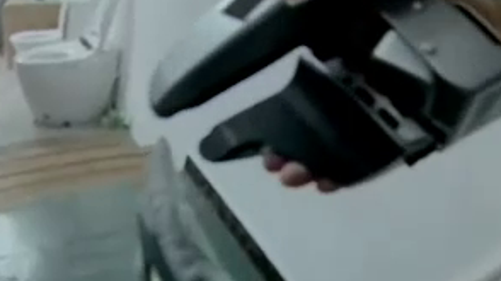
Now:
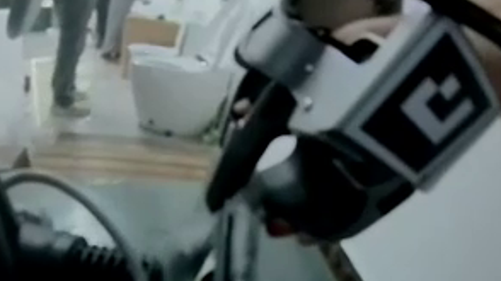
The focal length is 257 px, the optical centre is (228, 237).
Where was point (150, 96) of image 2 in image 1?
[41, 92]
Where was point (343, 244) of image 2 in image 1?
[235, 210]
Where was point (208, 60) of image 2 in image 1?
[92, 41]
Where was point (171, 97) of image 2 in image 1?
[62, 89]
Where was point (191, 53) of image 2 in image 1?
[75, 36]
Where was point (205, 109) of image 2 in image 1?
[97, 93]
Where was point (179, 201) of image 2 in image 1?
[96, 201]
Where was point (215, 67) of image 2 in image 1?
[100, 48]
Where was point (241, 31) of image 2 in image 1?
[123, 8]
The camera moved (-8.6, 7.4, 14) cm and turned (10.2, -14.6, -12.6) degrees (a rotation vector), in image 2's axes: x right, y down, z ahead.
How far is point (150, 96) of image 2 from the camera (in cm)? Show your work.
Match in image 1: (41, 92)
Lens distortion: too large to triangulate
Estimated depth ≈ 145.4 cm
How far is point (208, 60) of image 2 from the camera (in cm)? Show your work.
Match in image 1: (92, 41)
Lens distortion: too large to triangulate
Estimated depth ≈ 142.7 cm
